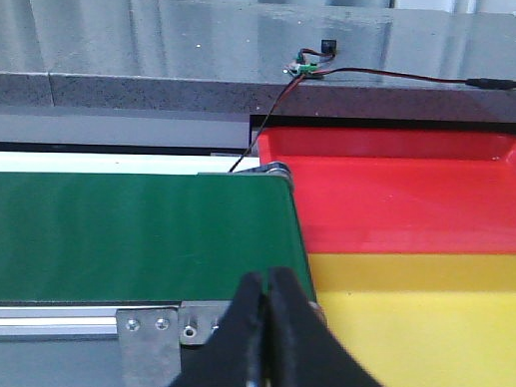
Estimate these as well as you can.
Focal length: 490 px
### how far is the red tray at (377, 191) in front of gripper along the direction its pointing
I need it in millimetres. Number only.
391

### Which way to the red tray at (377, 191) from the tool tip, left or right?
right

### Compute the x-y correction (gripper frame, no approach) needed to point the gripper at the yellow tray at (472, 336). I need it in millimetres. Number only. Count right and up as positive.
145, -155

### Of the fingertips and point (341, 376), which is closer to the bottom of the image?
point (341, 376)

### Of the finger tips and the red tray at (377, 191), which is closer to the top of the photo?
the red tray at (377, 191)

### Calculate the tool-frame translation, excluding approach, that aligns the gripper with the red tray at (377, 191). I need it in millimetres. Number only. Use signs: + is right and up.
124, -131

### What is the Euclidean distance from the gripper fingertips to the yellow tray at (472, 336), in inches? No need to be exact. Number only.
11

